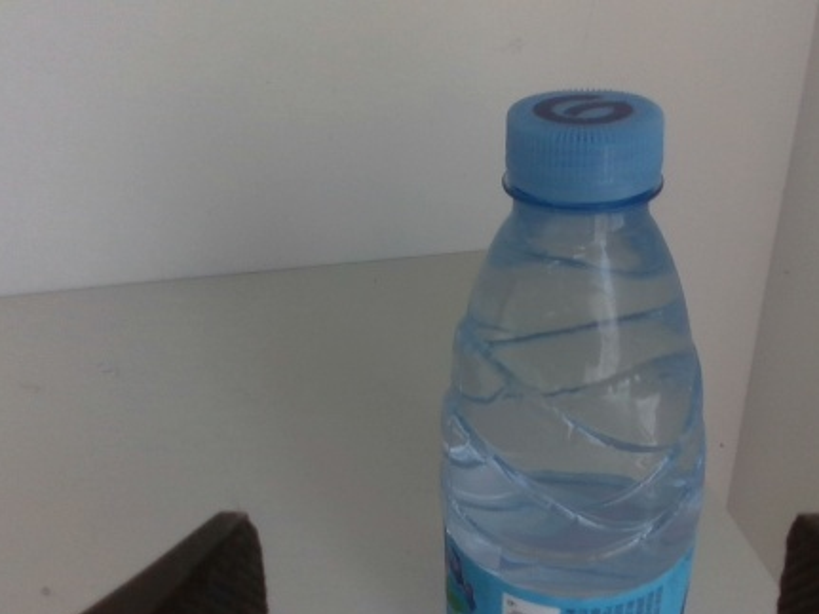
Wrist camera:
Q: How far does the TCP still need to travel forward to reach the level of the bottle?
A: 2.6 in or so.
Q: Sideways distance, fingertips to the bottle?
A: It comes to 0.5 in right.
